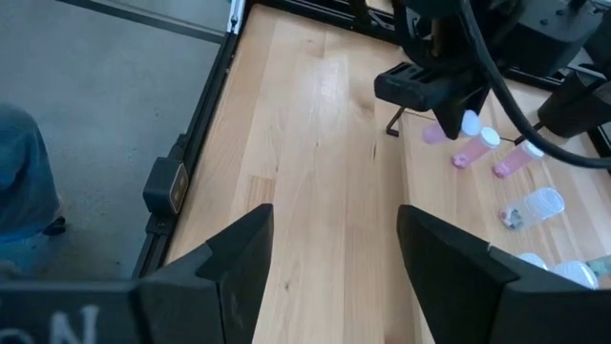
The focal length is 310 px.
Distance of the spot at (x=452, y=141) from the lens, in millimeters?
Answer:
about 453 millimeters
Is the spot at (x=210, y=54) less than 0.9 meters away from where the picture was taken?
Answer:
nope
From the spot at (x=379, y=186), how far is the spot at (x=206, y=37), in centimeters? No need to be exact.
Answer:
about 155 centimeters
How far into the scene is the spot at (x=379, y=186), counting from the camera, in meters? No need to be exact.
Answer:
about 0.43 meters
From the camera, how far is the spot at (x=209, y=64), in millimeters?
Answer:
about 1544 millimeters
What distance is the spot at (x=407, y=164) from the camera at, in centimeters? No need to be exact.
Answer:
about 41 centimeters
